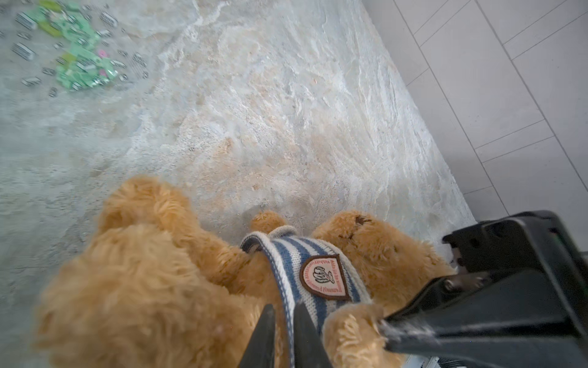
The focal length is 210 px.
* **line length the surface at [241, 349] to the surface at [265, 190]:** 7.1 inches.
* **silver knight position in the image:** Not in frame.
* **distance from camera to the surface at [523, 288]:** 3.7 inches.
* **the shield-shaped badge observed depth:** 5.8 inches.
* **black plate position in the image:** Can't see any black plate.
